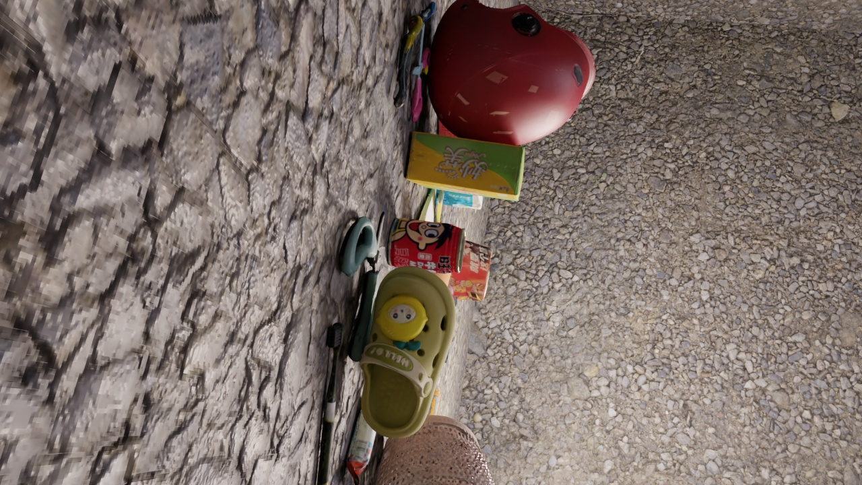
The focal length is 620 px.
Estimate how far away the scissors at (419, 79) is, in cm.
79.9
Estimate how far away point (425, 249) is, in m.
0.781
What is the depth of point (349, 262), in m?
0.649
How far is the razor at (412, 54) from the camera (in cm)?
71.7
